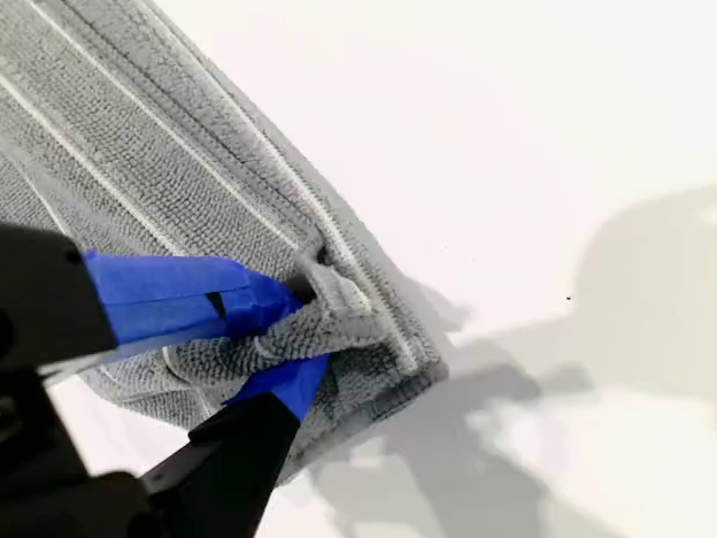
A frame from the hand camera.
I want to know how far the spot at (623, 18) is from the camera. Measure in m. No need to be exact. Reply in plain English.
The distance from the camera to the spot at (623, 18) is 0.11 meters.

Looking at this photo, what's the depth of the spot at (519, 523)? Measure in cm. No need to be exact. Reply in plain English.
In this image, the depth of the spot at (519, 523) is roughly 16 centimeters.

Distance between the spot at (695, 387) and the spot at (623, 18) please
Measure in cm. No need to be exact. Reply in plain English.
In the real scene, the spot at (695, 387) and the spot at (623, 18) are separated by 9 centimeters, point to point.

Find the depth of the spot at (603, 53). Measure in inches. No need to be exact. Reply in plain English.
Along the camera's viewing axis, the spot at (603, 53) is 4 inches out.

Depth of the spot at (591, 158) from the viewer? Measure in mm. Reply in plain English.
From the lens, the spot at (591, 158) is about 122 millimeters away.

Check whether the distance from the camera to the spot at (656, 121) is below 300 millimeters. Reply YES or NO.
YES

